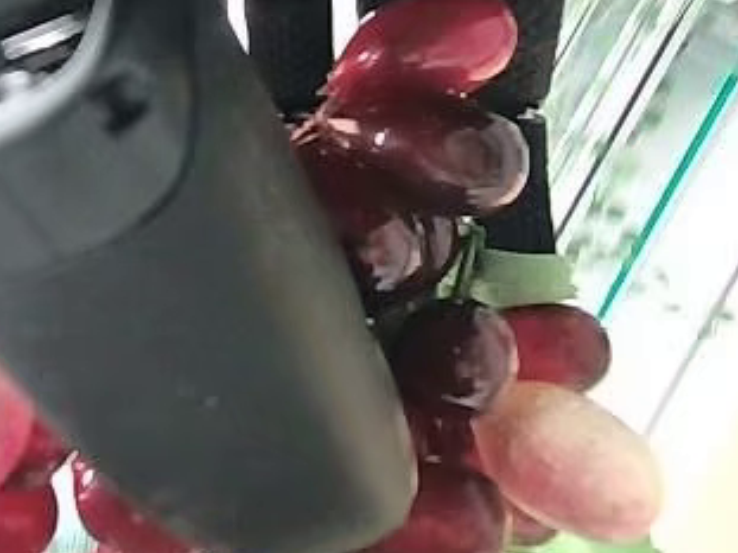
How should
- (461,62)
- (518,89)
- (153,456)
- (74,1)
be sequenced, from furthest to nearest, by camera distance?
(518,89), (461,62), (153,456), (74,1)

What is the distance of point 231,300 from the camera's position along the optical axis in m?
0.06

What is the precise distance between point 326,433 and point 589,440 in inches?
2.15

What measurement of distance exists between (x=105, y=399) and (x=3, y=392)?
0.02 metres

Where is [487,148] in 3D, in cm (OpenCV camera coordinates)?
(1.6, -1.8, 10.0)

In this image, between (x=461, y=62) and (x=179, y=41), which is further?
(x=461, y=62)

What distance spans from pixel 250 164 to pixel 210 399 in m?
0.03

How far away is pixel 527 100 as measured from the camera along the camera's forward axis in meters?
0.15

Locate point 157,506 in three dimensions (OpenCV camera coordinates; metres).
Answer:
(-0.023, 0.025, 0.080)

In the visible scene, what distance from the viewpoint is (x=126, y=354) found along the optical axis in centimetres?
6.5

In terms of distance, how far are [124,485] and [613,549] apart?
4.12 inches

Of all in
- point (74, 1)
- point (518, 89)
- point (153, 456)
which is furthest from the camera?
point (518, 89)

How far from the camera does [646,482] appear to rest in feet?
0.38

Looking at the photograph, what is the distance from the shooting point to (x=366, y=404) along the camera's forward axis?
0.08 metres

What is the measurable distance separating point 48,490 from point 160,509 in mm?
34

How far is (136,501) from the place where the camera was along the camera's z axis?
0.257ft

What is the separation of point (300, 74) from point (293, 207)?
8.3 centimetres

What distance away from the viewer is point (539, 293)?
14.5 centimetres

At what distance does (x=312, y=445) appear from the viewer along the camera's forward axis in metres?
0.08

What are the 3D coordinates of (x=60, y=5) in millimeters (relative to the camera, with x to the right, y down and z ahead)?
(-24, -21, 52)

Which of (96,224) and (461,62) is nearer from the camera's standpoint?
(96,224)

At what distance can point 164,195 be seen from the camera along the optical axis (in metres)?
0.06

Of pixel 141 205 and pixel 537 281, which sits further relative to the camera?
pixel 537 281
